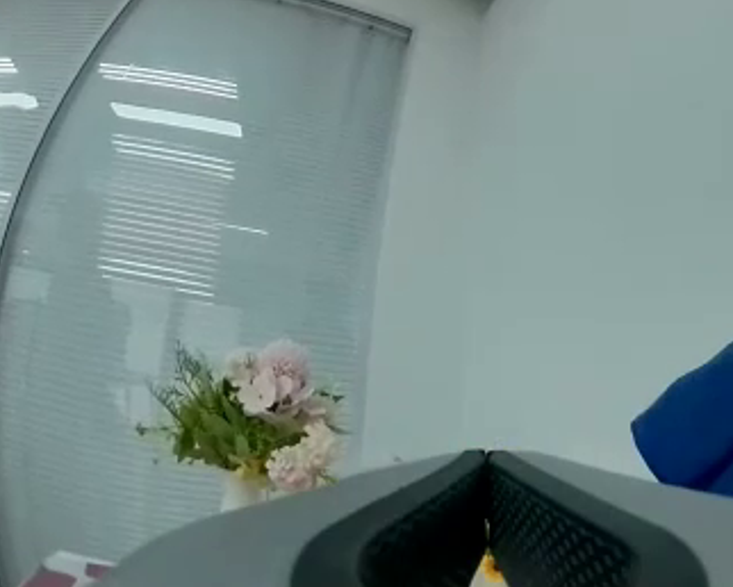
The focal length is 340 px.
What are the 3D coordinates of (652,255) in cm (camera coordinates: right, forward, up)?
(40.4, 37.8, 5.6)

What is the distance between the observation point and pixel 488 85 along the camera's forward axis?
1.080m

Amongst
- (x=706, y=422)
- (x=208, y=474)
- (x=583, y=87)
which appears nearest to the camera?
(x=706, y=422)

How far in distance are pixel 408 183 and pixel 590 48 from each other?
2.113 ft

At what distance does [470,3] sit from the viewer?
1.319m

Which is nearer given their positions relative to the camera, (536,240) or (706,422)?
(706,422)

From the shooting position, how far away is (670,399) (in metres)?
0.141

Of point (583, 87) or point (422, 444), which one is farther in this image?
point (422, 444)

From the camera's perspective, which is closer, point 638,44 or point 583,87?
point 638,44

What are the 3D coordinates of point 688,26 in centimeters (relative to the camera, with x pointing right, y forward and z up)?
(49.2, 31.2, 46.9)

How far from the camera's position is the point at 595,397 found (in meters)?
0.446

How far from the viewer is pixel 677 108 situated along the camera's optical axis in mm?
346

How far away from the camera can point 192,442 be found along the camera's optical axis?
38.8 centimetres

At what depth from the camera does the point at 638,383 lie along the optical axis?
0.370 meters

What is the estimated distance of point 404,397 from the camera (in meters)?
0.925

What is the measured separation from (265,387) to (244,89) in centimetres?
107.6

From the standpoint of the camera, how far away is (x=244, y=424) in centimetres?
35.7

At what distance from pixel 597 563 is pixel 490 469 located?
0.046m

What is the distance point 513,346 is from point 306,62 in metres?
1.163

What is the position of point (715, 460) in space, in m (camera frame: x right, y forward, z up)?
(0.170, 0.105, -0.092)

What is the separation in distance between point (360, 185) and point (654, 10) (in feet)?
2.933

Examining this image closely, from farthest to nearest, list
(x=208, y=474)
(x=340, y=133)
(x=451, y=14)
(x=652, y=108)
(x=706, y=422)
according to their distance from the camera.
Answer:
(x=451, y=14), (x=340, y=133), (x=208, y=474), (x=652, y=108), (x=706, y=422)

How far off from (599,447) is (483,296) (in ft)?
1.626
